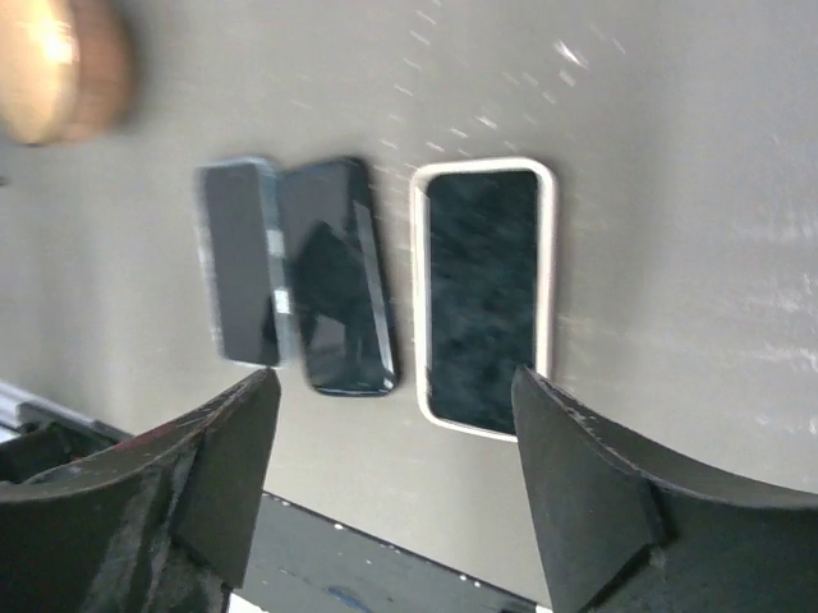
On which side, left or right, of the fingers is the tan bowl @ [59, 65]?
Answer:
left
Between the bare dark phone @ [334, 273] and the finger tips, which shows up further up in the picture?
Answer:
the bare dark phone @ [334, 273]
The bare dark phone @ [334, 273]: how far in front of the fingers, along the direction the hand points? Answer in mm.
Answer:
143 mm
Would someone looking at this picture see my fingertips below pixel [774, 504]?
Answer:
no
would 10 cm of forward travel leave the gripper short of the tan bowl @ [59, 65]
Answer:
yes
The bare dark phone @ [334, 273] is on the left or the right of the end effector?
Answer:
left
